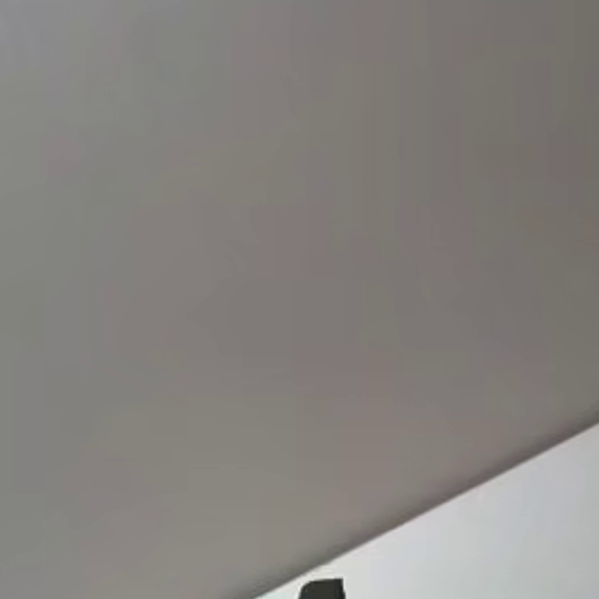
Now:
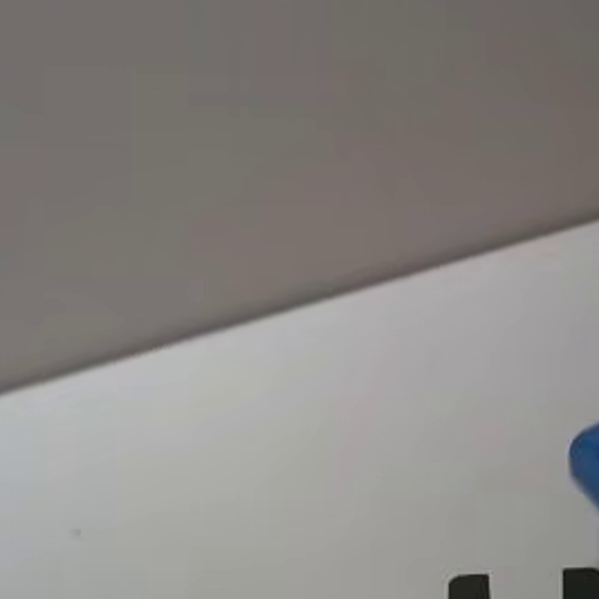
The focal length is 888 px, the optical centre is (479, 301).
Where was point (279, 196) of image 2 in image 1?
[205, 500]
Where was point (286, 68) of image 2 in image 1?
[194, 382]
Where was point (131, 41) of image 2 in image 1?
[41, 389]
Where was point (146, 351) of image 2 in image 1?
out of view
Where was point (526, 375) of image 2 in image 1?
out of view
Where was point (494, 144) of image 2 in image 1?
[410, 409]
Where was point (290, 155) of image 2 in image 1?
[210, 460]
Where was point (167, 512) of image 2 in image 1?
out of view
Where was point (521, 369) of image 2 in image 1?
out of view
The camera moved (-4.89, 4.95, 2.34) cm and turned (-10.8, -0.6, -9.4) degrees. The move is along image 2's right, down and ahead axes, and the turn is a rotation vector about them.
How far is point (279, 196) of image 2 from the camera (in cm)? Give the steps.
Same point in image 1: (205, 500)
Lens distortion: small
Corrected for the turn = (205, 500) rotated by (10.8, 0.6, 9.4) degrees = (206, 285)
Parallax in y = 285 - 196 = 89 px
Pixels from centre = 285 - 301 = -16 px
Depth = (focal length · move down - pixels from centre · move ahead) / parallax = (888 · 4.95 - (-16) · 2.34) / 89 = (4395.6 - (-37.44)) / 89 = 4433.04 / 89 = 49.8 cm
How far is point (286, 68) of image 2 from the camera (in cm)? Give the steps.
Same point in image 1: (194, 382)
Lens distortion: small
Corrected for the turn = (194, 382) rotated by (10.8, 0.6, 9.4) degrees = (207, 168)
Parallax in y = 168 - 68 = 100 px
Pixels from centre = 168 - 301 = -133 px
Depth = (focal length · move down - pixels from centre · move ahead) / parallax = (888 · 4.95 - (-133) · 2.34) / 100 = (4395.6 - (-311.22)) / 100 = 4706.82 / 100 = 47.1 cm
